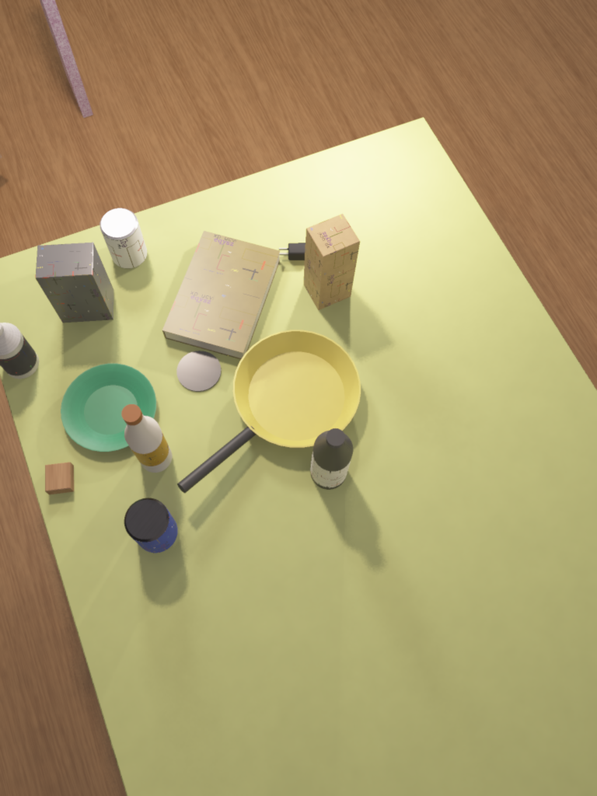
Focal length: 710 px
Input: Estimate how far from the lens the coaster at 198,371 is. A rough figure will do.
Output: 138 cm
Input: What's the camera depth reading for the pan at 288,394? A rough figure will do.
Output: 137 cm
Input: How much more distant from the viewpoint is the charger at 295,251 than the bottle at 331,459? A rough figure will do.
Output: 30 cm
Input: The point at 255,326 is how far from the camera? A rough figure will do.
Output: 142 cm
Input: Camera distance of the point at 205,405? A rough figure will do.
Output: 136 cm
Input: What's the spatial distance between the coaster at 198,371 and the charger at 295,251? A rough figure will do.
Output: 32 cm
